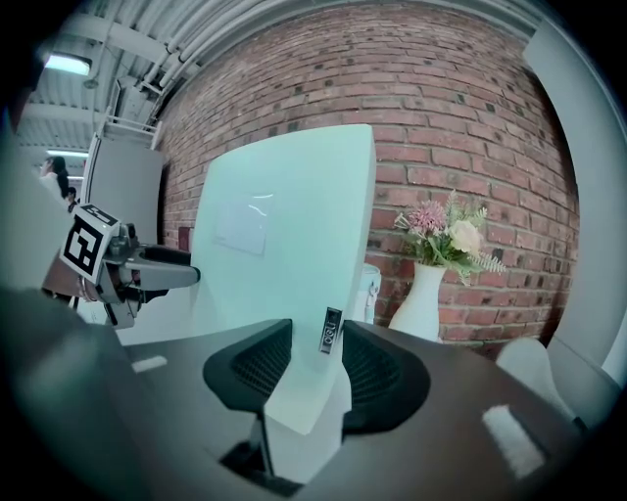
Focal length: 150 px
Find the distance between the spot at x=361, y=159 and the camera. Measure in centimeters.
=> 10.4 centimeters
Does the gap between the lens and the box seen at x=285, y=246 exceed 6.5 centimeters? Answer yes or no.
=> yes
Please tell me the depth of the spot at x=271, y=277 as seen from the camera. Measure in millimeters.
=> 122 millimeters
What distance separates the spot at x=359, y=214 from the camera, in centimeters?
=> 10.4 centimeters
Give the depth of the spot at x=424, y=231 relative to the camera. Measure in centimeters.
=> 19.1 centimeters
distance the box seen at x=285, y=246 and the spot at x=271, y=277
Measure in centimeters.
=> 3.0 centimeters
